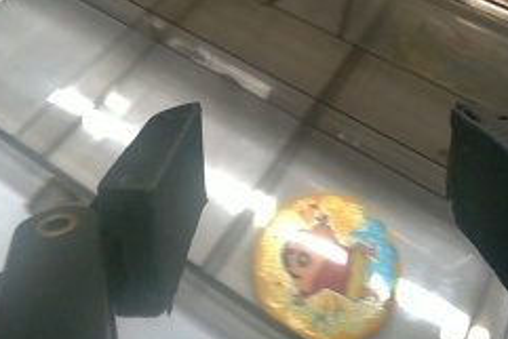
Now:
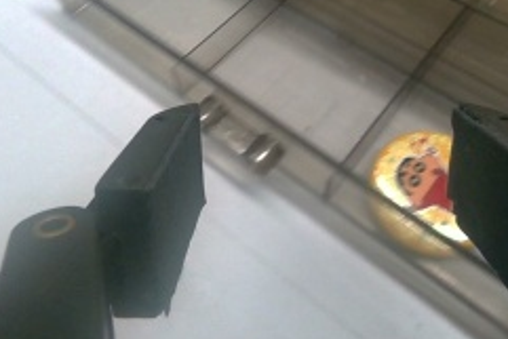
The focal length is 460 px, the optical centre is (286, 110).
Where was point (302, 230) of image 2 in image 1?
[177, 331]
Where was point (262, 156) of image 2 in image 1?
hidden
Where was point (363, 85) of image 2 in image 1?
[252, 136]
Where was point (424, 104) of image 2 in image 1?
[320, 156]
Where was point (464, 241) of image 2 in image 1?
[365, 324]
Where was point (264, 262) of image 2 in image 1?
out of view
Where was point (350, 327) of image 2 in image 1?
out of view
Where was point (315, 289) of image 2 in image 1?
out of view
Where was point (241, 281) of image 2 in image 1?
out of view
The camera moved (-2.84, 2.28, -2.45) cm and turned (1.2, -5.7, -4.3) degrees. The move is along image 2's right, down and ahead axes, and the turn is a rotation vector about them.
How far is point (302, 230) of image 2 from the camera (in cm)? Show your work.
Same point in image 1: (177, 331)
Lens distortion: small
With the camera's turn undone = (177, 331) rotated by (-1.2, 5.7, 4.3) degrees = (207, 331)
Disparity in y = 331 - 230 = 101 px
Pixels from centre = 331 - 110 = 221 px
Depth = (focal length * move down - pixels from centre * move ahead) / disparity = (460 * 2.28 - 221 * (-2.45)) / 101 = (1048.8 - (-541.45)) / 101 = 1590.25 / 101 = 15.7 cm
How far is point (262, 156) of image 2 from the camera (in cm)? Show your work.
Same point in image 1: hidden, so can't triangulate
Depth by eye ≈ 15.3 cm
